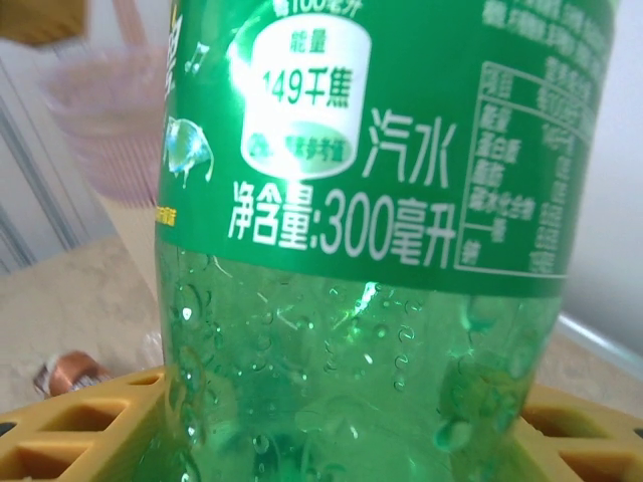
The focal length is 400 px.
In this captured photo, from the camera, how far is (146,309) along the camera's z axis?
0.559 m

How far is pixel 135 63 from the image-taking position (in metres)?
0.508

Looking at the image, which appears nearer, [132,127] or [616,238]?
[132,127]

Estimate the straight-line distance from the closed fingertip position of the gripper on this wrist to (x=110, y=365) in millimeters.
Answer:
488

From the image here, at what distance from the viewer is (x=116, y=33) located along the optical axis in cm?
63.2

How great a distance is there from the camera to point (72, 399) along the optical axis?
73 mm

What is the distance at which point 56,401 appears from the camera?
2.85 inches

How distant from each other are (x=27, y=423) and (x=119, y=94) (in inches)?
20.09

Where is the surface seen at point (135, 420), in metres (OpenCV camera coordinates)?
(-0.031, 0.030, 0.066)

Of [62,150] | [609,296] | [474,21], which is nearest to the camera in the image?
[474,21]

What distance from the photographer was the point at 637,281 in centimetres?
48.6

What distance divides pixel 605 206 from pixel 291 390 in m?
0.562

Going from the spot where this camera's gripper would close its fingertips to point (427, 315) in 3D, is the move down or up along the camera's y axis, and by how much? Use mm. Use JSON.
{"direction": "up", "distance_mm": 24}

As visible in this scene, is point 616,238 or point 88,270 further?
point 88,270

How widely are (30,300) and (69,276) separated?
0.061m

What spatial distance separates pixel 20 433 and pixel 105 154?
34.4 centimetres

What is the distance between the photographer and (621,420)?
0.066m

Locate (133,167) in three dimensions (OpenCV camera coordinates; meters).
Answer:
(-0.172, -0.066, 0.365)

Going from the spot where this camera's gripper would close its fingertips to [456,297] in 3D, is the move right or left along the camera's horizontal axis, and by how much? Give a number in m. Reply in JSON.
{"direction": "right", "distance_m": 0.018}

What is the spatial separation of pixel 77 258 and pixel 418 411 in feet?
2.424

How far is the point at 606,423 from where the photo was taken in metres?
0.065

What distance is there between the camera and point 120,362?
491mm

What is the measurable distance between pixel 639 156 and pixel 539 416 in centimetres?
49.6

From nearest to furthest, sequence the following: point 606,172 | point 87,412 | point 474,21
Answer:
point 474,21, point 87,412, point 606,172

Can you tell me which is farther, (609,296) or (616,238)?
(609,296)

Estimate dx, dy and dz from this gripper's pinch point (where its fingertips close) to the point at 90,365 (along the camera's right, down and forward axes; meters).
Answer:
(-0.248, 0.103, 0.331)

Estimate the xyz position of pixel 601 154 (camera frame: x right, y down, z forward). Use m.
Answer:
(0.334, -0.100, 0.464)
